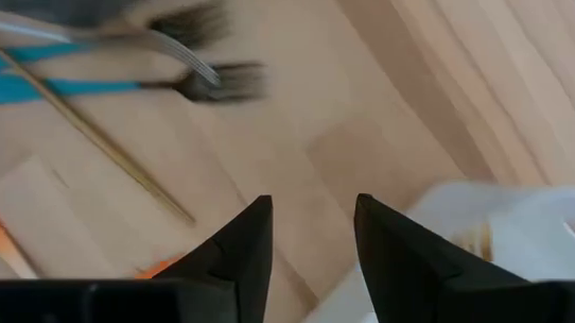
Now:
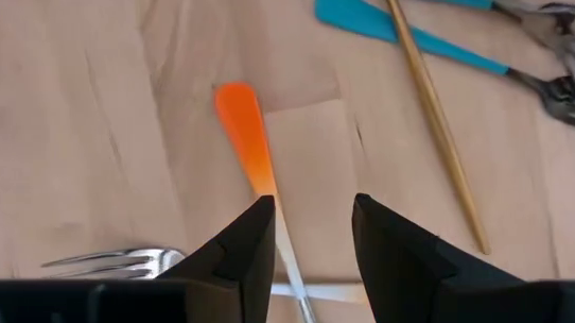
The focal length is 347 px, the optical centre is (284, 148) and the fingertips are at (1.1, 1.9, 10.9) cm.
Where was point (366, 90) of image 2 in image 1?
[46, 141]
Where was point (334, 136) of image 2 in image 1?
[40, 185]
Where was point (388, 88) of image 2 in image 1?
[60, 133]
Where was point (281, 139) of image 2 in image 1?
[1, 204]
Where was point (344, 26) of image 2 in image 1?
[4, 101]
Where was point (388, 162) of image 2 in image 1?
[89, 186]
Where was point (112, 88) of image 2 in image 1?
out of view
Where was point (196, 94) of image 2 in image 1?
out of view
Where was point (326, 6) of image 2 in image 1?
out of view
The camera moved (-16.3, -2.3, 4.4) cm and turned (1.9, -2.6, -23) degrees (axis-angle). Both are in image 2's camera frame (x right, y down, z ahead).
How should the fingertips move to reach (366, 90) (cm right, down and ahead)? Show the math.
Same point in image 1: (46, 141)
Lens distortion: small
Without the rotation = (46, 141) rotated by (-1.9, 2.6, 23) degrees = (88, 66)
Parallax in x = 88 - 366 = -278 px
Pixels from centre = 88 - 284 = -196 px
Depth = (focal length · move right - pixels from centre · move ahead) / parallax = (347 · (-16.3) - (-196) · 4.4) / (-278) = (-5656.1 - (-862.4)) / (-278) = -4793.7 / (-278) = 17.2 cm
Right of the camera = (x - centre x) · depth / focal length = (366 - 284) · 17.2 / 347 = 4.1 cm
Down from the camera = (y - centre y) · depth / focal length = (90 - 148) · 17.2 / 347 = -2.9 cm
From the fingertips = (right, down, depth) - fingertips = (4.1, -2.9, 17.2) - (1.1, 1.9, 10.9) = (3.0, -4.8, 6.3) cm
Between the fingers? no
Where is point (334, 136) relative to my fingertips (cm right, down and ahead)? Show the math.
Same point in image 1: (40, 185)
Lens distortion: small
Without the rotation = (40, 185) rotated by (-1.9, 2.6, 23) degrees = (65, 103)
Parallax in x = 65 - 334 = -269 px
Pixels from centre = 65 - 284 = -219 px
Depth = (focal length · move right - pixels from centre · move ahead) / parallax = (347 · (-16.3) - (-219) · 4.4) / (-269) = (-5656.1 - (-963.6)) / (-269) = -4692.5 / (-269) = 17.4 cm
Right of the camera = (x - centre x) · depth / focal length = (334 - 284) · 17.4 / 347 = 2.5 cm
Down from the camera = (y - centre y) · depth / focal length = (136 - 148) · 17.4 / 347 = -0.6 cm
From the fingertips = (right, down, depth) - fingertips = (2.5, -0.6, 17.4) - (1.1, 1.9, 10.9) = (1.4, -2.5, 6.5) cm
Between the fingers? no
